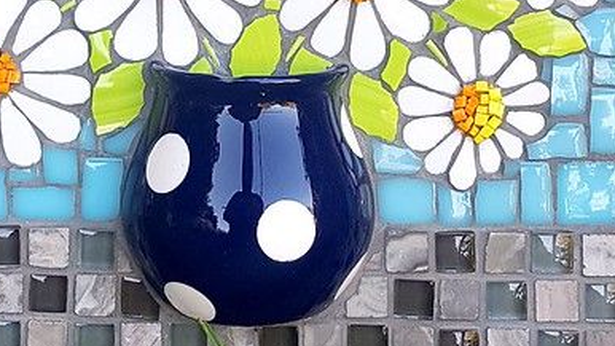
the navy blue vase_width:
0.095 m
